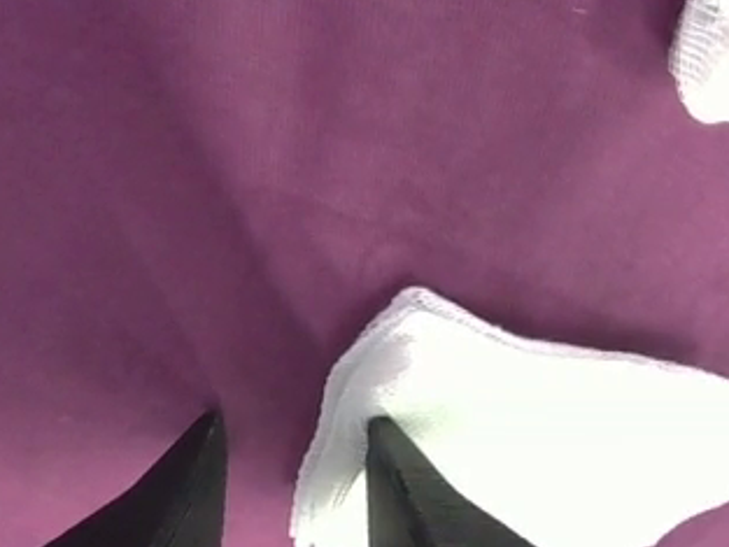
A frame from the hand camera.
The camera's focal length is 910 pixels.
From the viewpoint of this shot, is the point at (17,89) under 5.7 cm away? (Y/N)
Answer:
N.
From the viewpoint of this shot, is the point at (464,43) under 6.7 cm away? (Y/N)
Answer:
N.
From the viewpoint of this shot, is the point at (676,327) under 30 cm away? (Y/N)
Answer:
Y.
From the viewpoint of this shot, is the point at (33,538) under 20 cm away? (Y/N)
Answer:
Y.
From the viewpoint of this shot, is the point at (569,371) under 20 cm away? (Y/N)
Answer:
Y.
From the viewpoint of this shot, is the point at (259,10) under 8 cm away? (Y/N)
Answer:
N.
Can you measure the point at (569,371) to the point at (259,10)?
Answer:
7.3 cm.
